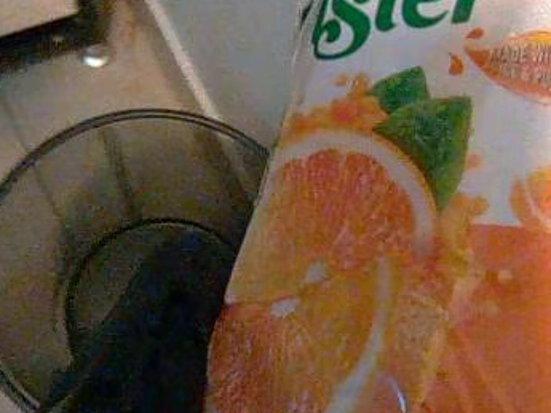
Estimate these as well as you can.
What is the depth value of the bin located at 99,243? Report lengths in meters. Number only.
0.666
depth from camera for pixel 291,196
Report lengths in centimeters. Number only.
7.1
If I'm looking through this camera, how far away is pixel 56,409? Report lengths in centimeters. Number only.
6.4
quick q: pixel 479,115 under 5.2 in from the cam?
Yes
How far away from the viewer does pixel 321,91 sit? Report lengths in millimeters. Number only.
74
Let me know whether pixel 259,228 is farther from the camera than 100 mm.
No
